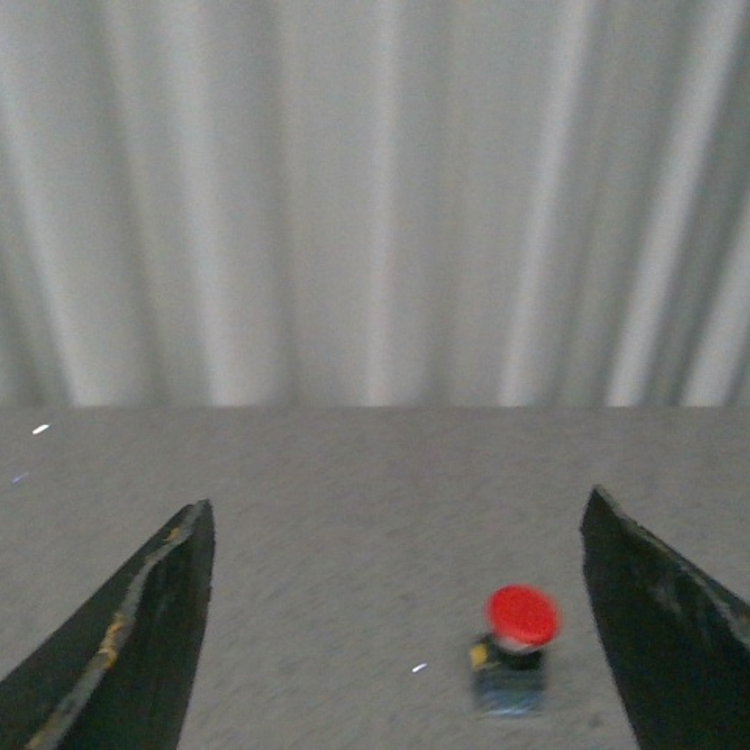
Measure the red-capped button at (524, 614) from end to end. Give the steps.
Physical size ≈ 3.6 cm
Edges: (490, 603), (558, 626)
Size in pixels = √((558 − 490)² + (626 − 603)²) = 72 px
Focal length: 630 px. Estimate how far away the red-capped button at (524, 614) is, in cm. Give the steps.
Distance from the camera = focal length × physical size / size in pixels = 630 × 3.6 / 72 = 31.5 cm
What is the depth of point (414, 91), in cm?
52.3
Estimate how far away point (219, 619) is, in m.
0.43
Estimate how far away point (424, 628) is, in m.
0.42
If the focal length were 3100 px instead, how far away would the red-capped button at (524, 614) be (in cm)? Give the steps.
Distance from the camera = focal length × physical size / size in pixels = 3100 × 3.6 / 72 = 155.0 cm
